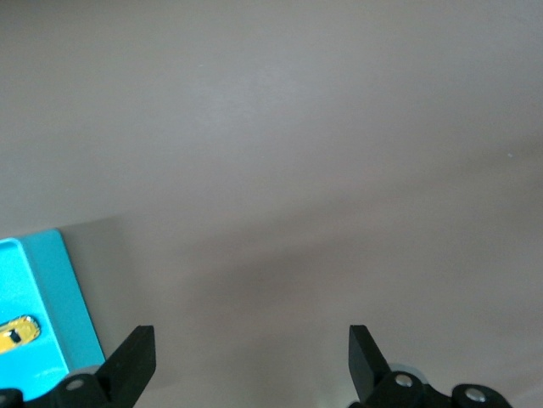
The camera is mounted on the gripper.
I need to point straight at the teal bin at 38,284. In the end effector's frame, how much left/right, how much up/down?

left 32 centimetres, then down 7 centimetres

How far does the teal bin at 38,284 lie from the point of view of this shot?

46 centimetres

